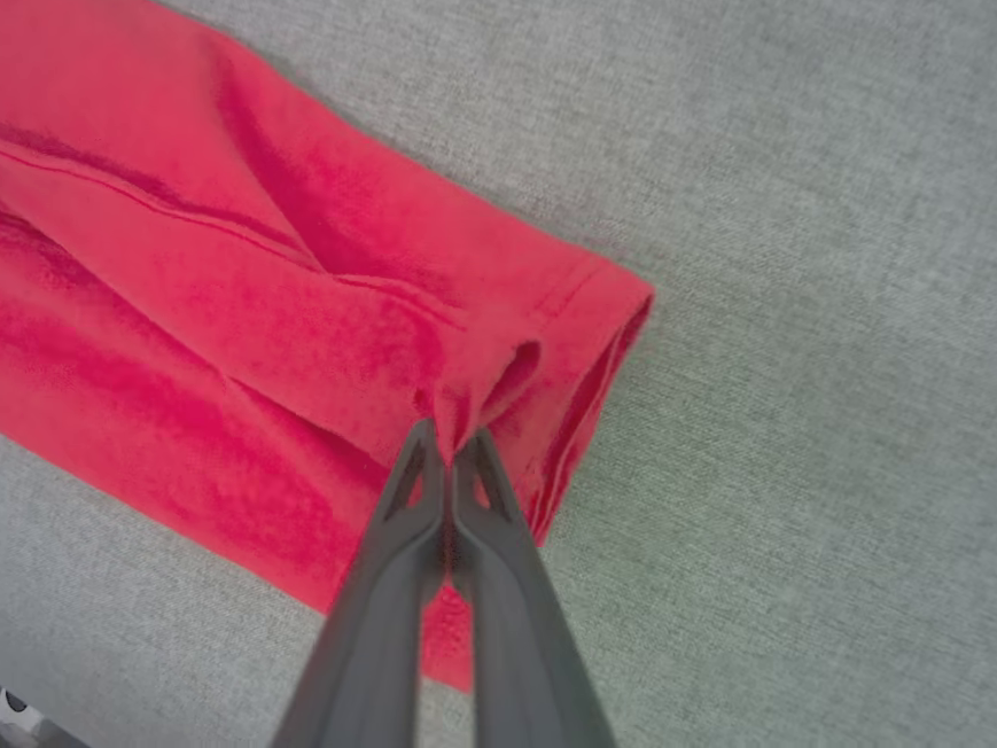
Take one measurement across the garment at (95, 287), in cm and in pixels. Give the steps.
True span ≈ 13.9 cm
Opposite edges: (13, 438), (232, 39)
Apparent span = √((232 − 13)² + (438 − 39)²) = 455 px
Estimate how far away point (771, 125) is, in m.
0.139
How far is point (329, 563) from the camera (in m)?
0.155
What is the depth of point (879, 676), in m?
0.138
